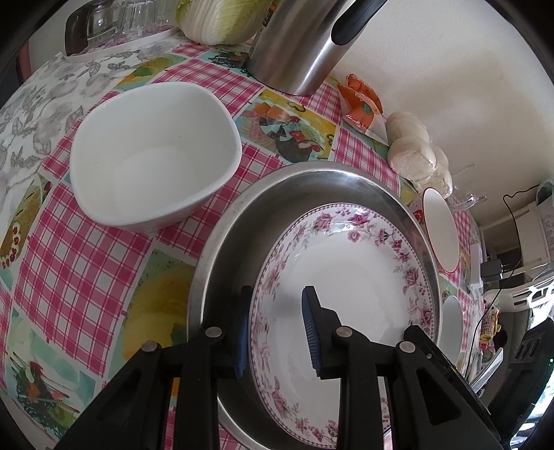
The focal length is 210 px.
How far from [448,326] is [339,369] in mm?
279

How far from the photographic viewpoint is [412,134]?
10.00 inches

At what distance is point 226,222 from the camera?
10.9 centimetres

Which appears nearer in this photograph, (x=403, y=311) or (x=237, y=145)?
(x=237, y=145)

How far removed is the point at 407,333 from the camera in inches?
6.16

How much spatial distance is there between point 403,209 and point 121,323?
260 mm

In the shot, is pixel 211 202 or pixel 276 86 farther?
pixel 276 86

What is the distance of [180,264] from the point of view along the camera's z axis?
147 mm

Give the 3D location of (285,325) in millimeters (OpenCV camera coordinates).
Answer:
(6, 55, 127)

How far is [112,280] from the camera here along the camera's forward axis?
0.12 meters

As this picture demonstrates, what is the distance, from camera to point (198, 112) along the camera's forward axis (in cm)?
13.1

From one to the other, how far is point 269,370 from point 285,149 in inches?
8.04

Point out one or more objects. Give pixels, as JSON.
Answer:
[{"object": "steel jug", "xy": [305, 42]}]

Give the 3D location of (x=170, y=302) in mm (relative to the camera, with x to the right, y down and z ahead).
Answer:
(-77, 47, 136)

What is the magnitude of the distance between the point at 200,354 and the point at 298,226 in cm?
9.2

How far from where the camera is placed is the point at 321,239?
0.15 m

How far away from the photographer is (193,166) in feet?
0.54

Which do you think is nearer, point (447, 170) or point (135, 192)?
point (135, 192)
